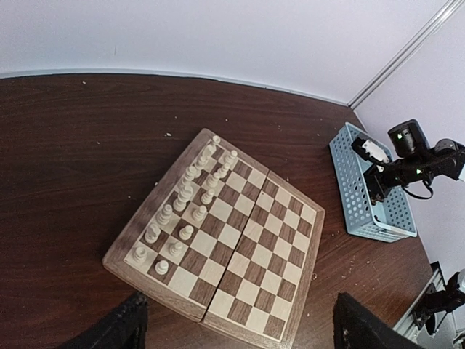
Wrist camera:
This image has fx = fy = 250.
Along the gripper's pointing direction, would the board seen at x=245, y=261 lie beyond a 0.094 meters advance? Yes or no?
Answer: Yes.
how far left or right do the fingers have to go to be in line with the board seen at x=245, y=261
(in m) Tell me briefly.
Answer: It comes to 0.007 meters right.
